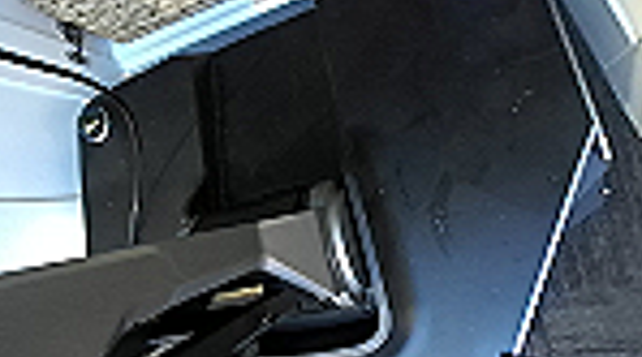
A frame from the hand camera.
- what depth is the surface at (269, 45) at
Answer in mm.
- About 530 mm.
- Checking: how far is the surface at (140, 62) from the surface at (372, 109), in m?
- About 0.603 m, straight-line.
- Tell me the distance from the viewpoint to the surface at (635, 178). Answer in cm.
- Somewhere near 57.7 cm.
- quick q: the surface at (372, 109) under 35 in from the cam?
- Yes
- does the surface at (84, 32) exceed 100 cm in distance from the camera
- No
